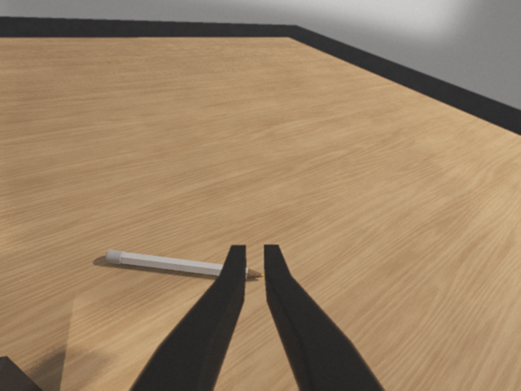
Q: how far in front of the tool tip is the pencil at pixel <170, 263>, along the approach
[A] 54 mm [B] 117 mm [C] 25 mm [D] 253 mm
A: A
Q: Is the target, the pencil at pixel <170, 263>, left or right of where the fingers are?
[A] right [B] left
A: B
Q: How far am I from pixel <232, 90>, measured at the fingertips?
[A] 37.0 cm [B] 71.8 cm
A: A
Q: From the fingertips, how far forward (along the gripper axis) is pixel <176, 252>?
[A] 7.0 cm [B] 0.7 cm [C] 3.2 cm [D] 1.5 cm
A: A
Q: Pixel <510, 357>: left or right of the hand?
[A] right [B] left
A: A
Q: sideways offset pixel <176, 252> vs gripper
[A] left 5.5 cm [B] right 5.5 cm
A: A
